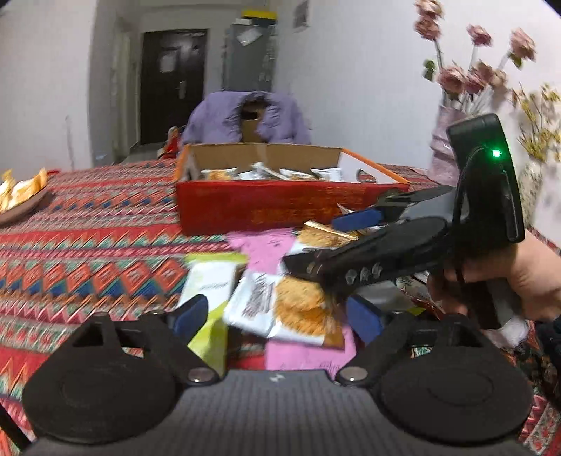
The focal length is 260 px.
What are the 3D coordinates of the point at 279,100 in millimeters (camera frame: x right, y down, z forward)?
(5, -639, 1148)

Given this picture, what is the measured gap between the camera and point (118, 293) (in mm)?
208

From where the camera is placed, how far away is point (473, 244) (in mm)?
123

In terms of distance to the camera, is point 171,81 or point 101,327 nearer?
point 101,327

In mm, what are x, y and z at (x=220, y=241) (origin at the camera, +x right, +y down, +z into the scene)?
(-68, 9, 301)

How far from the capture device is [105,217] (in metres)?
0.326

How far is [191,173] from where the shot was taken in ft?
1.338

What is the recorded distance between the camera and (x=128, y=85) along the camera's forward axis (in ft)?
10.206

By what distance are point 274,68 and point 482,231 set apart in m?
3.103

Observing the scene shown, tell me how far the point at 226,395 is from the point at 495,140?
0.527 ft

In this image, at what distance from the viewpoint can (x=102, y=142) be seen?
236.3 cm

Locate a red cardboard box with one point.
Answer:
(281,207)

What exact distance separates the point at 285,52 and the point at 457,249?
9.060 feet

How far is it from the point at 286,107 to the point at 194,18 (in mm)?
3912

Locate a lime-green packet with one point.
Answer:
[210, 291]

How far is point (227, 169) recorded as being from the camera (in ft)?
1.519

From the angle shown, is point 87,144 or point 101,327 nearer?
point 101,327

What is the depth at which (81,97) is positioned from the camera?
1.729 meters

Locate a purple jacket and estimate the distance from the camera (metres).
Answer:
(218, 117), 1.113 metres

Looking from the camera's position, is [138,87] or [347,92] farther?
[138,87]
